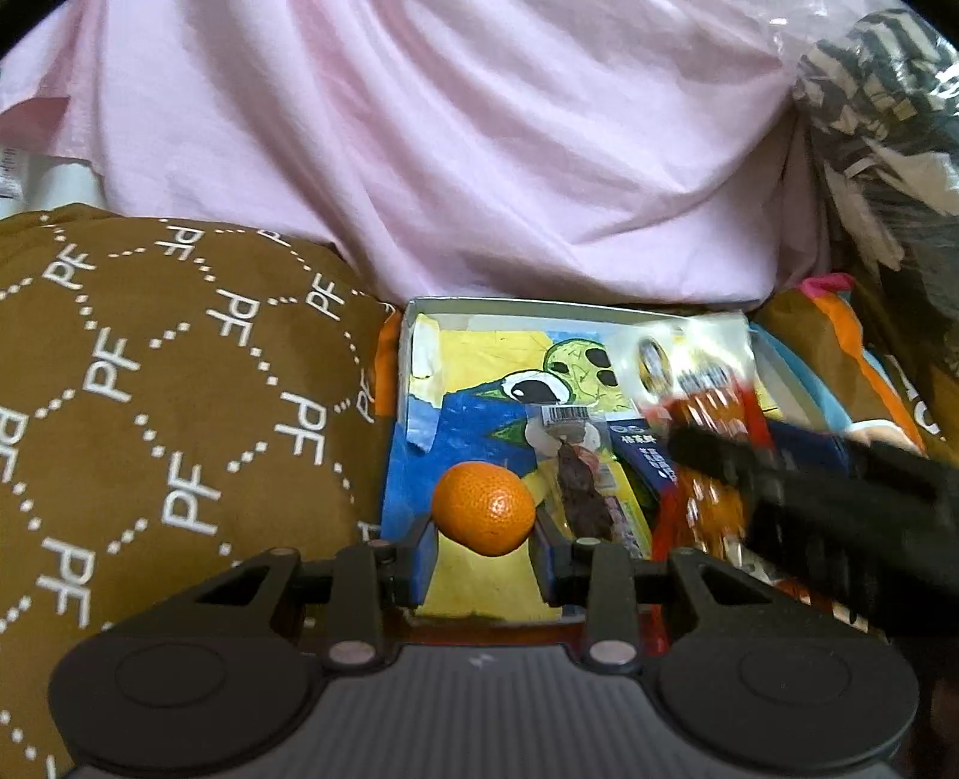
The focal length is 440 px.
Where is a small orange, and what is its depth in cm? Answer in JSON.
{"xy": [484, 507], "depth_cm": 13.4}
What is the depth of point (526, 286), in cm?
37.2
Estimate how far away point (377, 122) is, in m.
0.274
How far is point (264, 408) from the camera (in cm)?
20.3
